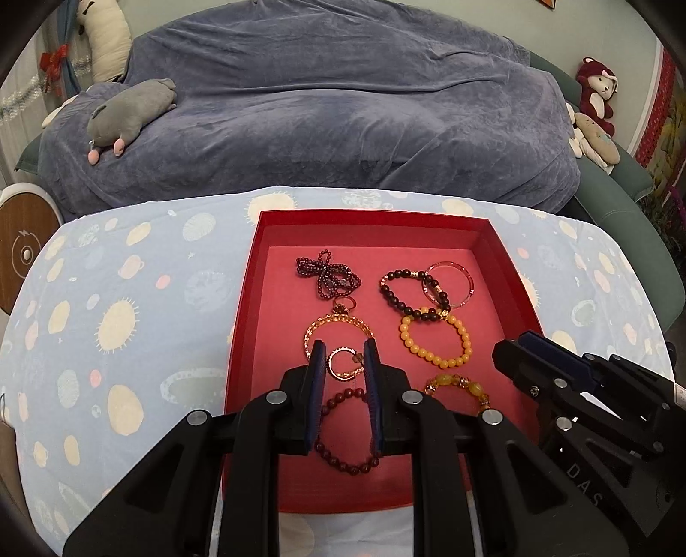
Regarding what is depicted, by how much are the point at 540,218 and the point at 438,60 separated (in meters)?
0.959

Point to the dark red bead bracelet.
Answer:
(350,429)

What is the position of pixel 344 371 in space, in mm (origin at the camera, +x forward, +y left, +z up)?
(199, -1, -74)

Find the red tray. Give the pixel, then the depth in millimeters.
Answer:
[240,343], 171 millimeters

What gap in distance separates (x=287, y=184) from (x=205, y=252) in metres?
0.514

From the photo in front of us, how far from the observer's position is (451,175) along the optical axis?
2.444 ft

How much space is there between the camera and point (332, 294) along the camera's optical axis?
237 millimetres

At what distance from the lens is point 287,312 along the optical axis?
0.228 metres

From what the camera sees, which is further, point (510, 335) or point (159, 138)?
point (159, 138)

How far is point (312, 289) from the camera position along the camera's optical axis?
0.244 m

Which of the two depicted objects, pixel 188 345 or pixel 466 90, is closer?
pixel 188 345

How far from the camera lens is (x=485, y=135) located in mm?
702

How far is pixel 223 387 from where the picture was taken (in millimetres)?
182

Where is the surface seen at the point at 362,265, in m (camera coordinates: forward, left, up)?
(0.265, -0.018, 0.013)

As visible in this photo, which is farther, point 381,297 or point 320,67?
point 320,67

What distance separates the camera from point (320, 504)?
0.438 ft

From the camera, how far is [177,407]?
0.165 meters

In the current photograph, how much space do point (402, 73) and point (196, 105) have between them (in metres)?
0.844

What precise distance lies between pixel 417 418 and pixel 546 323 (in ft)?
0.886
